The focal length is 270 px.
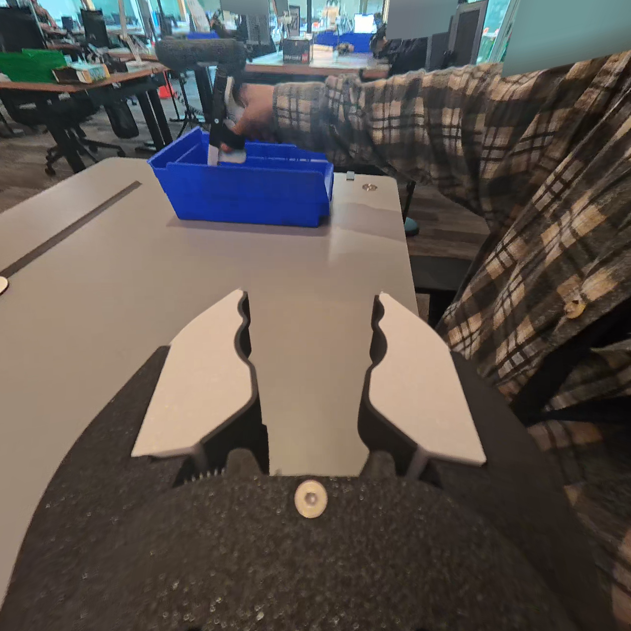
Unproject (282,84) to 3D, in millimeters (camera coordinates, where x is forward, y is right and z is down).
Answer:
(387, -48, -334)

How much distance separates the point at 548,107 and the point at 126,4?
6872 millimetres

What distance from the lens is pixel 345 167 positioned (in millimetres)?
1398

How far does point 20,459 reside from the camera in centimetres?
22.9

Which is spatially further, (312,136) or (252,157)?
(252,157)

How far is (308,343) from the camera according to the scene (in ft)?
1.043

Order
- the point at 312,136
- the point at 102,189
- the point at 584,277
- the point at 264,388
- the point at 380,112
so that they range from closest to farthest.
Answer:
the point at 584,277 → the point at 264,388 → the point at 380,112 → the point at 312,136 → the point at 102,189

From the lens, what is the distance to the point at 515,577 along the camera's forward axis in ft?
0.137

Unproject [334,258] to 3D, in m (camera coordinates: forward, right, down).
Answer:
(0.432, 0.030, -0.092)

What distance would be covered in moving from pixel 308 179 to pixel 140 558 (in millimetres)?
454

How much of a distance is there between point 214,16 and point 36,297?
5.036 m

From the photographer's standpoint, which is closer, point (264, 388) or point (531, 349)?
point (531, 349)

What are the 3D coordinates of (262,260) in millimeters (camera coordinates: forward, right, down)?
(424, -83, -87)

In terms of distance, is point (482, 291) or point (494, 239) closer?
point (482, 291)

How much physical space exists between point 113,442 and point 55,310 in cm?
40.3

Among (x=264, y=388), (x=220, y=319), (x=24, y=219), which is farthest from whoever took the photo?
(x=24, y=219)

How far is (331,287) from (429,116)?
0.258 metres

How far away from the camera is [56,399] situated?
265 mm

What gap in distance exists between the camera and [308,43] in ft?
4.436

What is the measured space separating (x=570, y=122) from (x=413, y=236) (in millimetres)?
1714

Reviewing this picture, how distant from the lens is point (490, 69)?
315mm

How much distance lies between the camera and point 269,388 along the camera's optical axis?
0.913ft

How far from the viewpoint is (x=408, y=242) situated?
1.810 meters
